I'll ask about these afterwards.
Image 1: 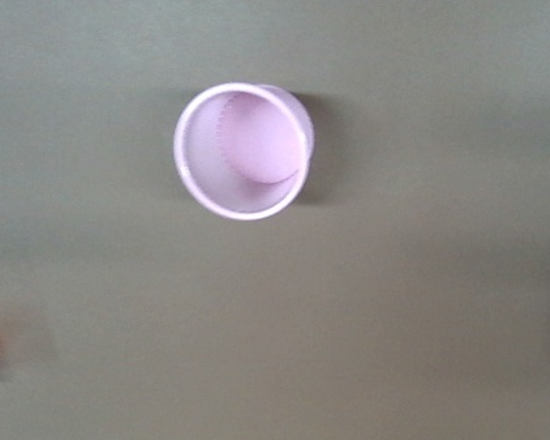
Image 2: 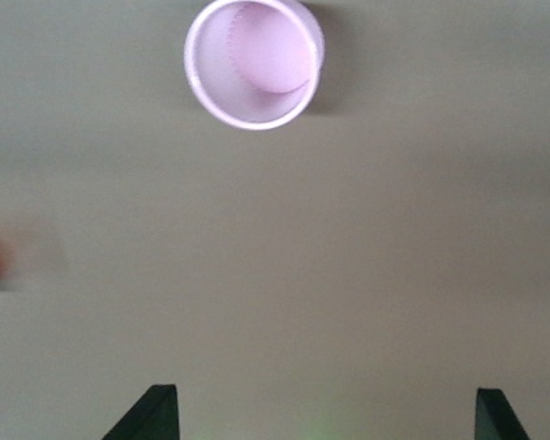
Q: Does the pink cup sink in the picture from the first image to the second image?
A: no
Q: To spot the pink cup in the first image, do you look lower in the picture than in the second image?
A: yes
